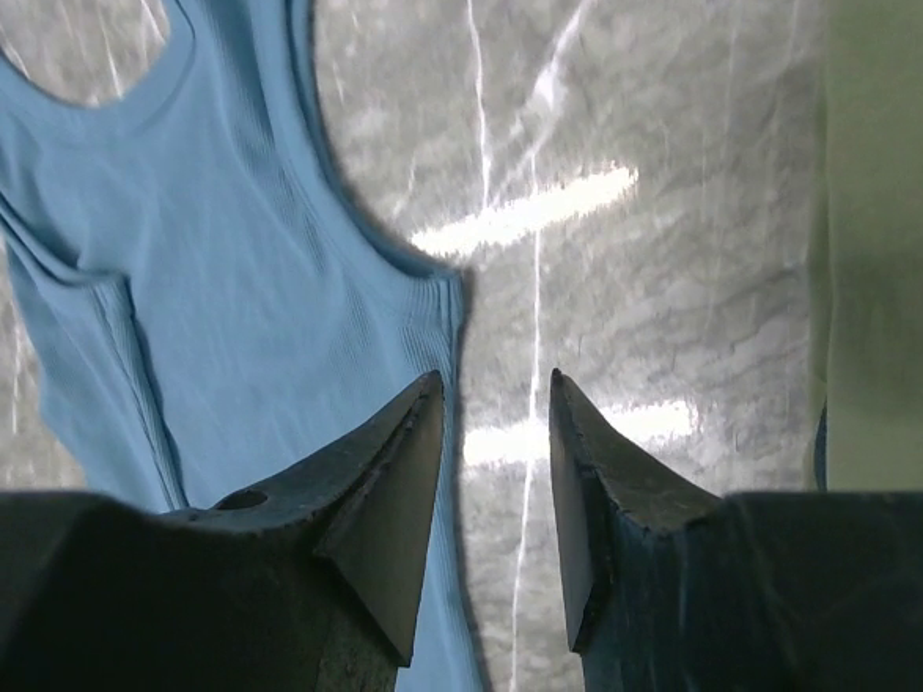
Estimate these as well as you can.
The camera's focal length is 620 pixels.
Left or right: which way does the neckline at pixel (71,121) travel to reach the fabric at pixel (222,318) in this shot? right
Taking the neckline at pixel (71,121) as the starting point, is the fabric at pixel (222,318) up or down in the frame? down
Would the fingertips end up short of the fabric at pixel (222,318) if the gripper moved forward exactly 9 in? no
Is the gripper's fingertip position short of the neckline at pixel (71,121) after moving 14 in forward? no
